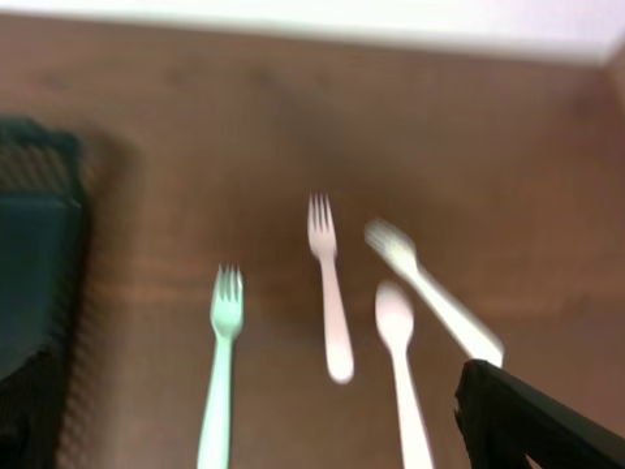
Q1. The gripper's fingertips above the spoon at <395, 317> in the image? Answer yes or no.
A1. No.

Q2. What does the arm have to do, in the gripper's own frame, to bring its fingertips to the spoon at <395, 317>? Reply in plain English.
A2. The gripper should go 4.7 inches right, 5.8 inches down and 9.1 inches forward.

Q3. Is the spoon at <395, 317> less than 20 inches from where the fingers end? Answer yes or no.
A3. Yes.

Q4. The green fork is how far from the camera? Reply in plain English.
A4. The green fork sits about 14.1 inches away.

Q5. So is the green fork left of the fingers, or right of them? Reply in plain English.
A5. From what I can see, left.

